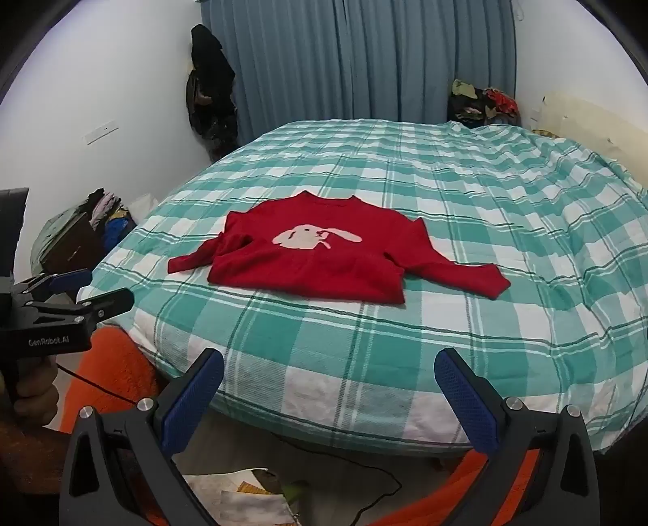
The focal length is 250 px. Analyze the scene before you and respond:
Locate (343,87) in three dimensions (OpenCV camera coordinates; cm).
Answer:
(15.8, -189.0, 194.7)

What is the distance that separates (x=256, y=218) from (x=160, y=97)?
2.285m

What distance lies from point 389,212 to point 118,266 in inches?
30.49

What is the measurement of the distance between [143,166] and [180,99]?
83.1cm

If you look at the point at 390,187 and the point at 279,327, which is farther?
the point at 390,187

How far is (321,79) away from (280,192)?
6.920 feet

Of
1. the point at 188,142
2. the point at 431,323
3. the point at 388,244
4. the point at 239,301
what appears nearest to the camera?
the point at 431,323

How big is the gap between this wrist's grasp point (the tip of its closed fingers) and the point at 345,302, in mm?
259

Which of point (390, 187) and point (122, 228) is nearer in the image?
point (390, 187)

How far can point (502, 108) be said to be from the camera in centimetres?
139.3

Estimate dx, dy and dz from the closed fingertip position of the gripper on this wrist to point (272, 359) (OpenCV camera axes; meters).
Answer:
(-0.078, 0.078, 0.201)

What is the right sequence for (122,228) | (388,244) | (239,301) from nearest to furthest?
(239,301) < (388,244) < (122,228)

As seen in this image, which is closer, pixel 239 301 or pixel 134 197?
pixel 239 301

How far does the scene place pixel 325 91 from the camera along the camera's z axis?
6.562 feet

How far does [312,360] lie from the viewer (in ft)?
1.068

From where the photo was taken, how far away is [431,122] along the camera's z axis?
1894 millimetres

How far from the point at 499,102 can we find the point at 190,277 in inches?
99.57

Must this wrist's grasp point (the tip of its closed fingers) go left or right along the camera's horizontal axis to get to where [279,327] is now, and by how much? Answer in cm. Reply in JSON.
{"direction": "left", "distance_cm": 7.2}

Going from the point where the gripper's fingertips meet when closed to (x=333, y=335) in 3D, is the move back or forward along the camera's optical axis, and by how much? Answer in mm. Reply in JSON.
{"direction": "forward", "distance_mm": 218}

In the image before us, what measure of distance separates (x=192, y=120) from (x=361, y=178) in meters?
2.346

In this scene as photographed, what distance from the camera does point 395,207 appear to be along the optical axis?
1.996ft

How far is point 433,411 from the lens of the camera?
0.904 ft

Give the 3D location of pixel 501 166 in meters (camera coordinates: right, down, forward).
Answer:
(0.740, -0.475, 0.794)

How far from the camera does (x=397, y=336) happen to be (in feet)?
1.107

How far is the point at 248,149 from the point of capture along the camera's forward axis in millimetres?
1153

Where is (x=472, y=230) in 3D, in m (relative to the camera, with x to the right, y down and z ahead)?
(0.348, -0.115, 0.521)

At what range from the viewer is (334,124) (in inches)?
56.79
